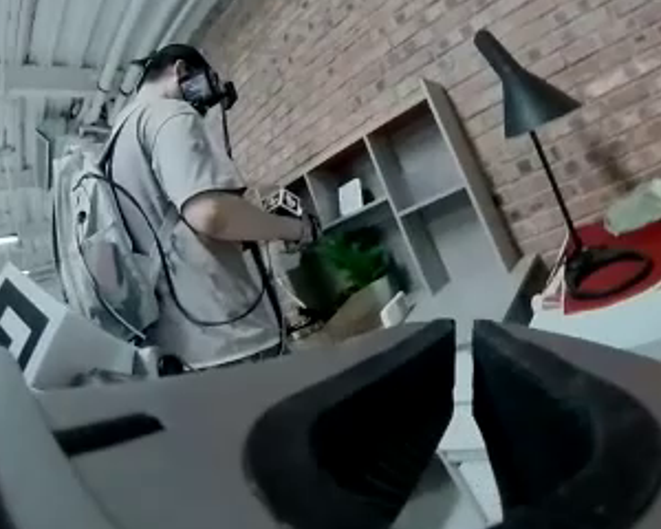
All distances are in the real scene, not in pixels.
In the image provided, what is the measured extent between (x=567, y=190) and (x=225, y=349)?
3.048 ft

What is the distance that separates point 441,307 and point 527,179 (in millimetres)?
439

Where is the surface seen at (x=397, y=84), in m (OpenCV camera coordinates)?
(0.196, -0.598, 1.005)

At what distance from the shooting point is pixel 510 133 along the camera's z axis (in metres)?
0.442

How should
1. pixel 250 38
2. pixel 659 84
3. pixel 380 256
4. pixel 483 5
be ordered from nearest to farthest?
pixel 659 84, pixel 483 5, pixel 380 256, pixel 250 38

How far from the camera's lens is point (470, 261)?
1.010 m

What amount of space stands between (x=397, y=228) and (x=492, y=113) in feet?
1.718

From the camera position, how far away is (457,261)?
104.6 centimetres

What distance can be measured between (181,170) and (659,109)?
3.618 ft

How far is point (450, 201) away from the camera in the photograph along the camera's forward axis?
3.257 feet

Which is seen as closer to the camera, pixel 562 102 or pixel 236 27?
pixel 562 102

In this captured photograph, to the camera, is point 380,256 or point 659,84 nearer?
point 659,84

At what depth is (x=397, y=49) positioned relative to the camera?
960 mm

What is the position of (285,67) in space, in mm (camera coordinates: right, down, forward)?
(-254, -843, 1367)

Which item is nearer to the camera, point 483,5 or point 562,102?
point 562,102

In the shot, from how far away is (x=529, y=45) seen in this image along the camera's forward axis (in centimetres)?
66.0

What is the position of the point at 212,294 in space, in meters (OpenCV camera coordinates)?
(-0.246, 0.066, 0.752)

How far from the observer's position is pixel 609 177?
642 mm

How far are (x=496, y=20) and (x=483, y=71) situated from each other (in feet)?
0.539

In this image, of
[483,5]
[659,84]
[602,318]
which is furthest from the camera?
[483,5]

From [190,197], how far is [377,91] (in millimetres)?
771

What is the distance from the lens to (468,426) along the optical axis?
0.741 meters

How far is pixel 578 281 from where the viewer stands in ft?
1.510
